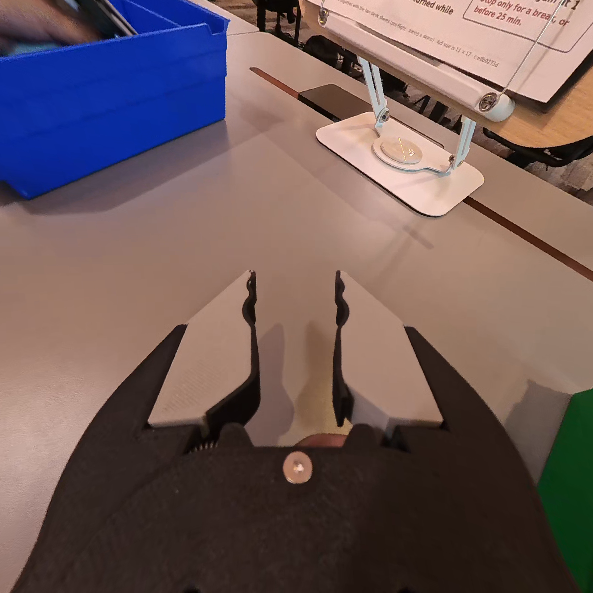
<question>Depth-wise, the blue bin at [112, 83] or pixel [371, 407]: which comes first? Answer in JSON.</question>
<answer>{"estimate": "pixel [371, 407]"}</answer>
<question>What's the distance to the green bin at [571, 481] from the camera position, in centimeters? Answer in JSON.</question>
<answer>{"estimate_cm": 15.6}</answer>
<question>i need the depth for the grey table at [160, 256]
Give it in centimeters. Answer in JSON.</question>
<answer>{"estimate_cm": 23.1}</answer>
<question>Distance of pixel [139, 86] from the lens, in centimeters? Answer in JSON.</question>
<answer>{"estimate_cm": 25.2}</answer>
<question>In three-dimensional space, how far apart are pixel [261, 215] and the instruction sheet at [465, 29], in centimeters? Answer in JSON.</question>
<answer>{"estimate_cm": 22.5}</answer>
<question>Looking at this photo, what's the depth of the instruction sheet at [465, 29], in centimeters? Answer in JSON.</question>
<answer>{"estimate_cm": 19.6}</answer>
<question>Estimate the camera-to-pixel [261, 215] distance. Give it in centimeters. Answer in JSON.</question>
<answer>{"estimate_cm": 27.6}</answer>
